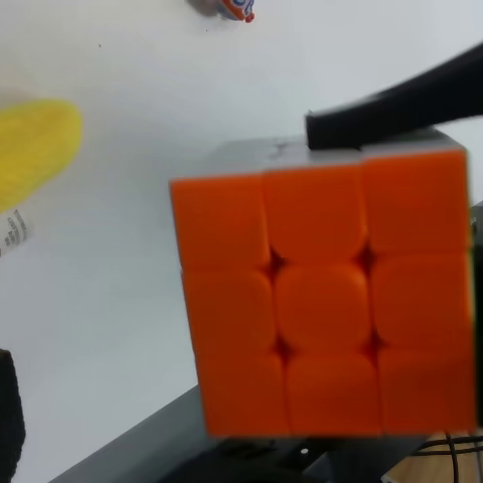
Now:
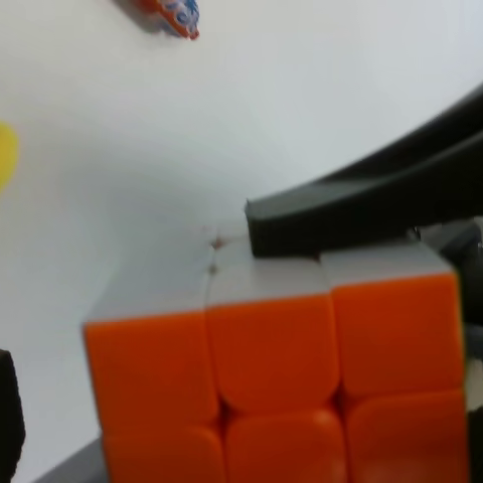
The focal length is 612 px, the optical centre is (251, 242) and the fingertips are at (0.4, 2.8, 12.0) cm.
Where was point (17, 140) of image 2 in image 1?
[82, 119]
